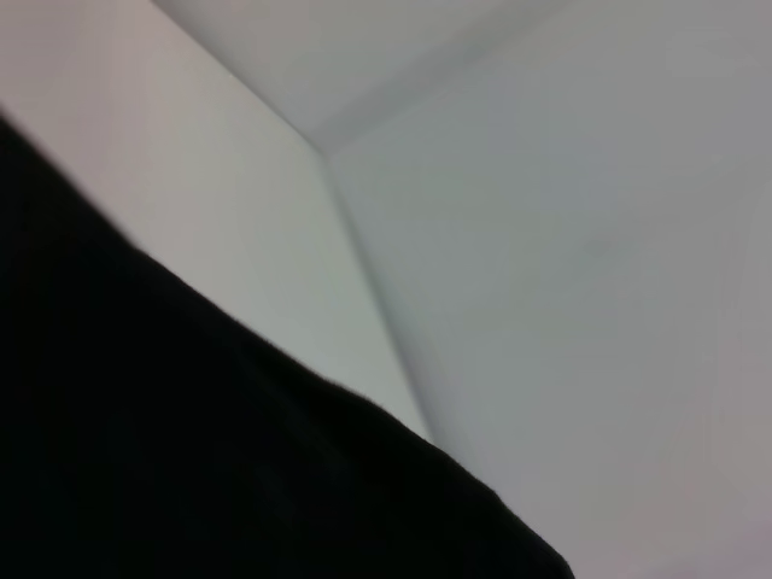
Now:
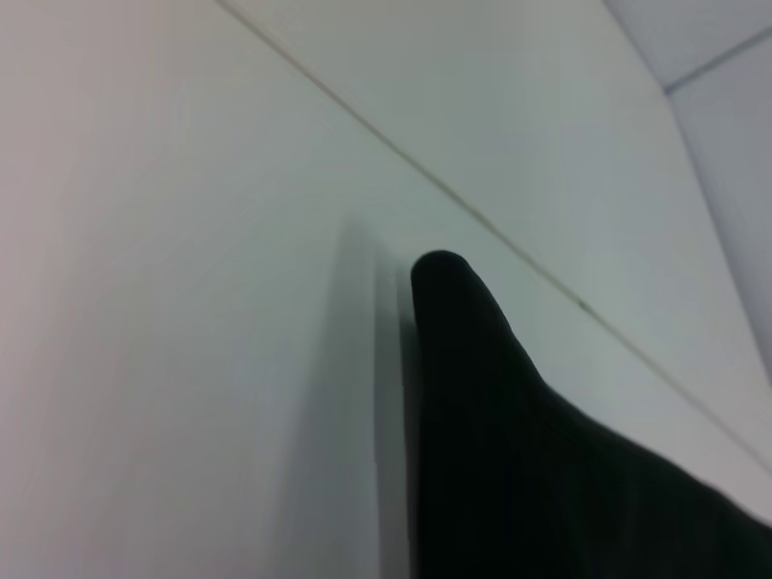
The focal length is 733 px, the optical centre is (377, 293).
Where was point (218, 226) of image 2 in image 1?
out of view
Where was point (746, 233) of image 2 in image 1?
[392, 288]
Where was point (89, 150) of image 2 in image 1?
out of view
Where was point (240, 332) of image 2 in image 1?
out of view
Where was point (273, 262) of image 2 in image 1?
out of view
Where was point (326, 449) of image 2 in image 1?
out of view
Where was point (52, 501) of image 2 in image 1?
out of view
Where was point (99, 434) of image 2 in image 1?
out of view
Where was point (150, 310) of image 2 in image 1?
out of view
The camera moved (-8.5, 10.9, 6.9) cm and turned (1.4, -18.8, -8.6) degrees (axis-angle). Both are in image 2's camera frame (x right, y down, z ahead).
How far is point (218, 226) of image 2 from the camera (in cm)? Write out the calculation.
Same point in image 1: out of view, so can't triangulate
Estimated depth ≈ 20.8 cm
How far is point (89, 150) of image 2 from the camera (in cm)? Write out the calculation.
Same point in image 1: out of view, so can't triangulate
Estimated depth ≈ 18.3 cm
